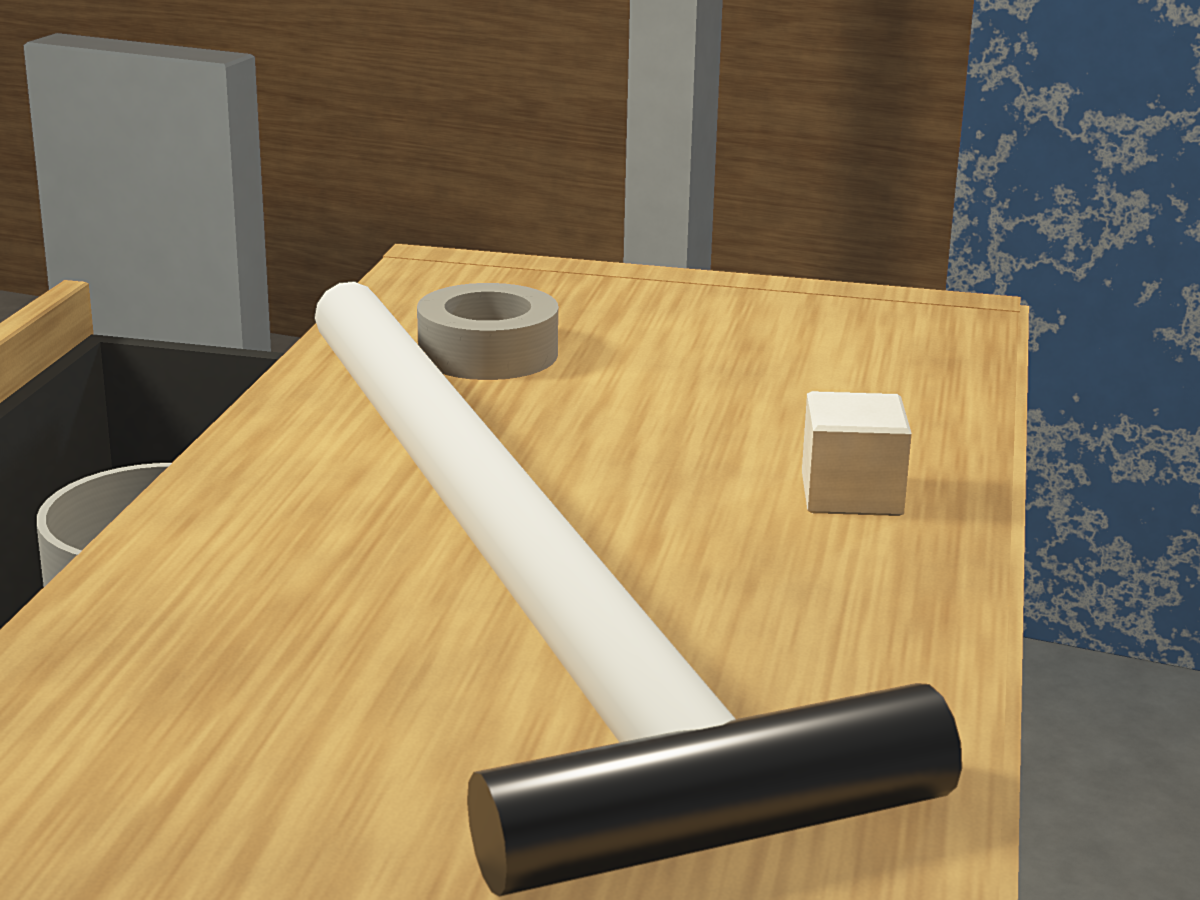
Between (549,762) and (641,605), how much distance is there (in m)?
0.12

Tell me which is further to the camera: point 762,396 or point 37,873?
point 762,396

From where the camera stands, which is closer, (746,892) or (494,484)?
(746,892)

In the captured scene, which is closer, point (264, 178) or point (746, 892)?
point (746, 892)

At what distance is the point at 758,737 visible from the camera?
0.42m

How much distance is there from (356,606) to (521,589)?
51 millimetres

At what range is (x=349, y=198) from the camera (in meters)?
4.13

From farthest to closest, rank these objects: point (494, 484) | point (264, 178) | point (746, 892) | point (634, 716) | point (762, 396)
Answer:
point (264, 178)
point (762, 396)
point (494, 484)
point (634, 716)
point (746, 892)

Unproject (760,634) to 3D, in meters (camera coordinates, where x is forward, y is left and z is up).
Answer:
(0.515, -0.044, -0.050)

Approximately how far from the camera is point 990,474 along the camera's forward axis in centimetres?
61.4

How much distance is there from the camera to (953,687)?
492 mm

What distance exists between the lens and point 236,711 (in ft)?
1.56

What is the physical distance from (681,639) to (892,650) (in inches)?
2.23

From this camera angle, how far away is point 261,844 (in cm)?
42.4

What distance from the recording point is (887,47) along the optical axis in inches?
141.45

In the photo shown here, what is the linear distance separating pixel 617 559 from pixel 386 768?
0.12 m

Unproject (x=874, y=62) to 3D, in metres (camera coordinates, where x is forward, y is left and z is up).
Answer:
(3.612, -0.523, 0.739)

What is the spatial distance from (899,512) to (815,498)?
26mm

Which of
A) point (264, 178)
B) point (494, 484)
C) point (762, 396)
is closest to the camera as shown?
point (494, 484)

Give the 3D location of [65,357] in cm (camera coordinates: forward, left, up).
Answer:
(81.3, 22.9, 4.0)

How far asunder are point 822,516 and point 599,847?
20.4 cm

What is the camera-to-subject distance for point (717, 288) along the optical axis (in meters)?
0.78

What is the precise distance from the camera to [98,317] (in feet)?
8.70
